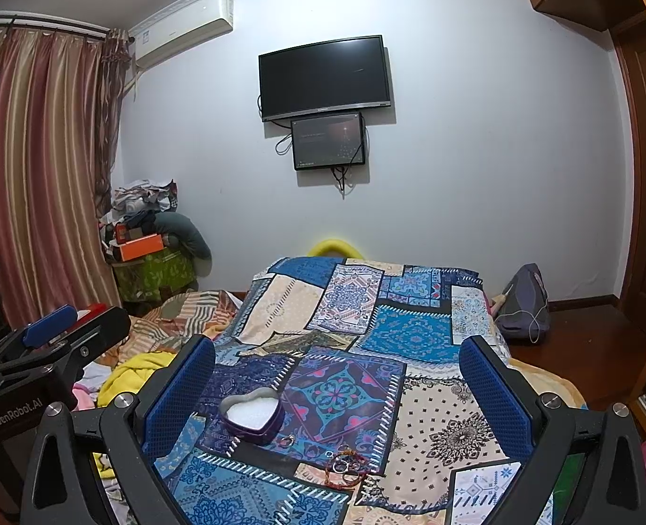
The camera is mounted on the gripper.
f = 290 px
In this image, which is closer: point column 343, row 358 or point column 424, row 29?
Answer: Point column 343, row 358 sits closer.
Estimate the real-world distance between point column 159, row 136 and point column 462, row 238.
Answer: approx 7.1 ft
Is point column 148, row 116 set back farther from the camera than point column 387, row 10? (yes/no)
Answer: yes
